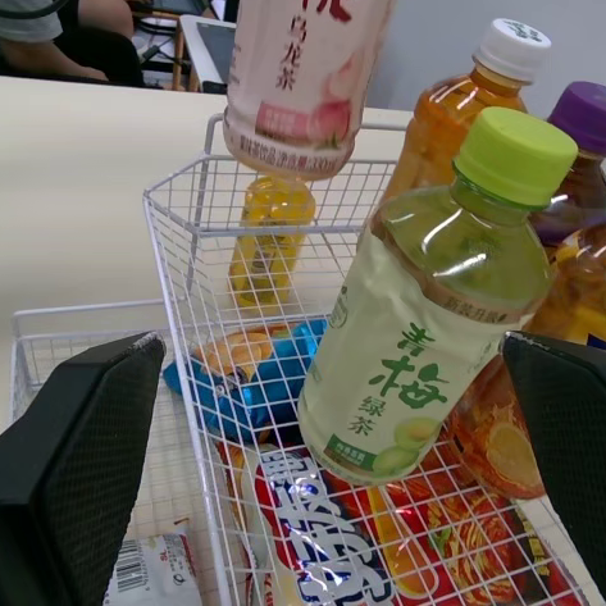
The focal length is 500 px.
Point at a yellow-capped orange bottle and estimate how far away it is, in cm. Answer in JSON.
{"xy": [514, 49], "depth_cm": 21.8}
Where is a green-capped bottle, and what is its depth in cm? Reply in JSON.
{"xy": [447, 273], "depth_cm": 14.8}
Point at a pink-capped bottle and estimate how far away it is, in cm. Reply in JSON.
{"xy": [309, 45], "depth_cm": 19.4}
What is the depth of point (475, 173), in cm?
14.4
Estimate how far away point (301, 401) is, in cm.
22.5
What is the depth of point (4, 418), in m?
0.34
